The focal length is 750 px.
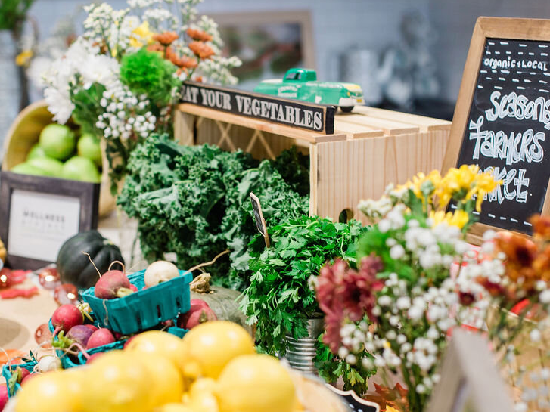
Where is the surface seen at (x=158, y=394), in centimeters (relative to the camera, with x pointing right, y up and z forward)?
(-11, -18, 73)

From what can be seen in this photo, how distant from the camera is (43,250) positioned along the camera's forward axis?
189 centimetres

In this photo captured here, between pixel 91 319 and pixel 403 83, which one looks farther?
pixel 403 83

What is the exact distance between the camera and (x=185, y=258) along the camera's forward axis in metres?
1.55

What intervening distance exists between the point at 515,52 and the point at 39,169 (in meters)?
1.36

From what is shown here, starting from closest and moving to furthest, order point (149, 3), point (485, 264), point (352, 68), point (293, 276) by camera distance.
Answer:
1. point (485, 264)
2. point (293, 276)
3. point (149, 3)
4. point (352, 68)

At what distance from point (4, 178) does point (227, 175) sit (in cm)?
77

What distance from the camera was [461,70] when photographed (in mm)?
4177

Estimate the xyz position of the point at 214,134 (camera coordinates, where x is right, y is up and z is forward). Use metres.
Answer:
(-0.14, 0.17, 1.79)

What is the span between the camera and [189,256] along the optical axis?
153 centimetres

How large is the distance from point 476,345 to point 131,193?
1.07 metres

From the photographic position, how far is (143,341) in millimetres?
851

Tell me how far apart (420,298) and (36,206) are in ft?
4.50

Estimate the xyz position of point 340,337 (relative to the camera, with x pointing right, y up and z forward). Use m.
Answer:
(0.08, -0.15, 0.88)

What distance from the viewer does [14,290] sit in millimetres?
1734

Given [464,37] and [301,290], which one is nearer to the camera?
[301,290]

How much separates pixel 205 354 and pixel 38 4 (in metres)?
3.03

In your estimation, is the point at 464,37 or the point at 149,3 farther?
the point at 464,37

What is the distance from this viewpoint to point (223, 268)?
1.52m

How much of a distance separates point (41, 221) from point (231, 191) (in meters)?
0.68

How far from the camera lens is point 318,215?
51.3 inches

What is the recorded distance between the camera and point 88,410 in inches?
26.9

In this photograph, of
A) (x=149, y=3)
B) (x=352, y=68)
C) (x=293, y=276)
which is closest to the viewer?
(x=293, y=276)
